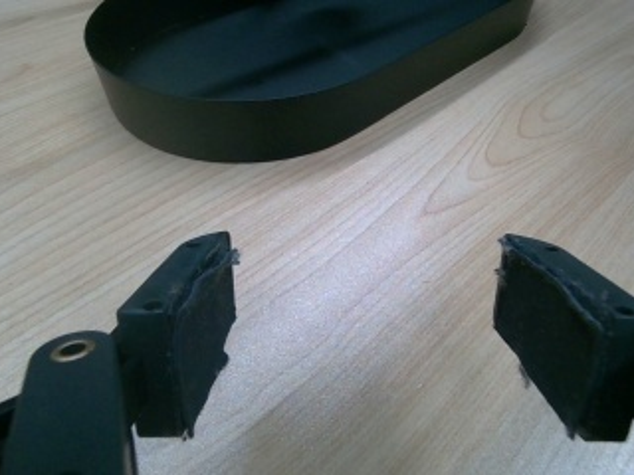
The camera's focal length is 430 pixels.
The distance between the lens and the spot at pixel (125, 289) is 14.7 centimetres.
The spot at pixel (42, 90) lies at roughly 22.6 centimetres from the camera.
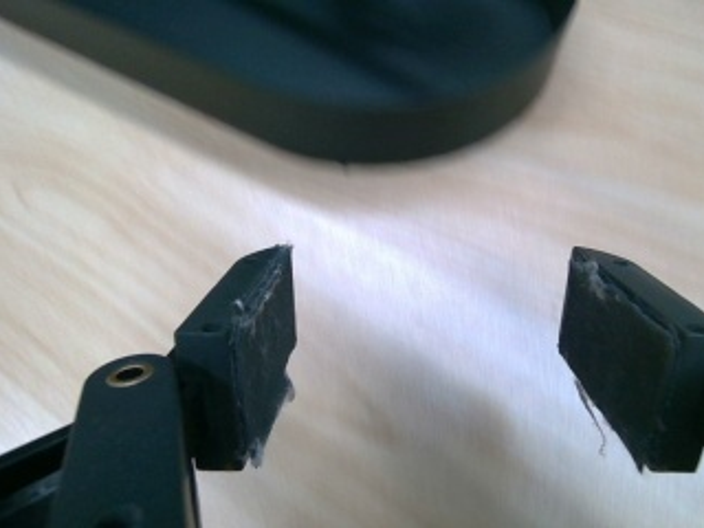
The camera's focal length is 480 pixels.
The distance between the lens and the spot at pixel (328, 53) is 19.6 centimetres.
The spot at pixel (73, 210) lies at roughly 16.7 centimetres from the camera.
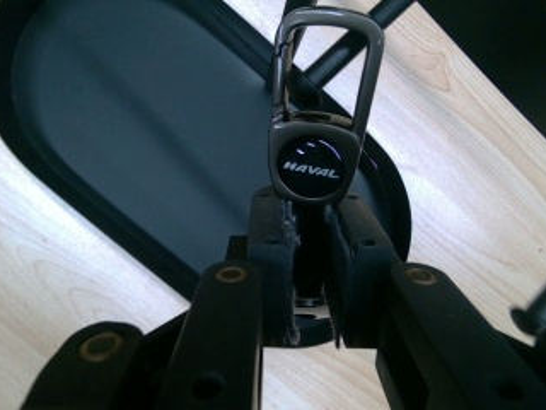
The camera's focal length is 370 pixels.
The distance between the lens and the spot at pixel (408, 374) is 6.5 centimetres.
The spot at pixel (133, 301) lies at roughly 25.7 centimetres from the camera.
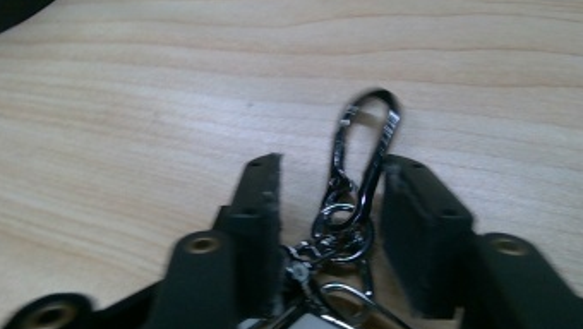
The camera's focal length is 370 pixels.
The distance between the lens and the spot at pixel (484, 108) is 12.0 centimetres.
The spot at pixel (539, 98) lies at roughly 12.0 centimetres from the camera.
